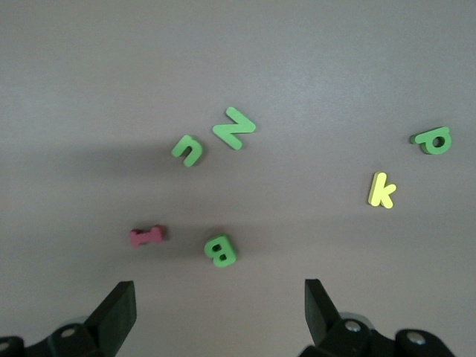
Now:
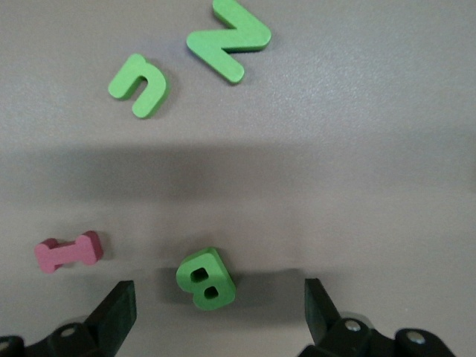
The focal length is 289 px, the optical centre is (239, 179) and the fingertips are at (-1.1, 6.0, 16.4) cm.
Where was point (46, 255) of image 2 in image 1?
[134, 237]
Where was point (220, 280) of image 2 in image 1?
[228, 250]
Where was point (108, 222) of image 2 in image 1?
[167, 220]
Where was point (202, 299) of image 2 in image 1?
[218, 261]
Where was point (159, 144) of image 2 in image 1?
[196, 179]
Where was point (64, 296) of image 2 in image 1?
[142, 260]
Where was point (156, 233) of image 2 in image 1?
[194, 225]
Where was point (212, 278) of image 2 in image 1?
[224, 249]
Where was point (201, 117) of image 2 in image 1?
[219, 165]
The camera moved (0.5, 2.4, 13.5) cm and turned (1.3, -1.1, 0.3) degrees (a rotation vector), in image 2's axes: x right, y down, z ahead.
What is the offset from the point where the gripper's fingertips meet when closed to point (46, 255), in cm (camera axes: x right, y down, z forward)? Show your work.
In image 1: (134, 237)
Lens distortion: small
Without the rotation = (134, 237) rotated by (-1.3, 1.1, -0.3) degrees = (140, 244)
Disparity in x = 140 - 46 = 94 px
Pixels from centre = 140 - 239 = -99 px
Depth = (focal length · move right - pixels from centre · move ahead) / disparity = (289 · 0.5 - (-99) · 13.5) / 94 = (144.5 - (-1336.5)) / 94 = 1481 / 94 = 15.8 cm
Right of the camera = (x - centre x) · depth / focal length = (46 - 239) · 15.8 / 289 = -10.6 cm
Down from the camera = (y - centre y) · depth / focal length = (255 - 179) · 15.8 / 289 = 4.2 cm
Offset = (right, down, depth) - fingertips = (-10.6, 4.2, 15.8) - (-1.1, 6.0, 16.4) = (-9.5, -1.8, -0.6) cm
Between the fingers? no
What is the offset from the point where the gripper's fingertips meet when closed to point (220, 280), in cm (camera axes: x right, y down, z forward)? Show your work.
In image 1: (228, 250)
Lens distortion: small
Without the rotation = (228, 250) rotated by (-1.3, 1.1, -0.3) degrees = (234, 257)
Disparity in y = 257 - 280 = -23 px
Pixels from centre = 257 - 179 = 78 px
Depth = (focal length · move down - pixels from centre · move ahead) / disparity = (289 · 2.4 - 78 · 13.5) / (-23) = (693.6 - 1053) / (-23) = -359.4 / (-23) = 15.6 cm
Right of the camera = (x - centre x) · depth / focal length = (220 - 239) · 15.6 / 289 = -1.0 cm
Down from the camera = (y - centre y) · depth / focal length = (280 - 179) · 15.6 / 289 = 5.5 cm
Offset = (right, down, depth) - fingertips = (-1.0, 5.5, 15.6) - (-1.1, 6.0, 16.4) = (0.1, -0.5, -0.8) cm
Between the fingers? yes
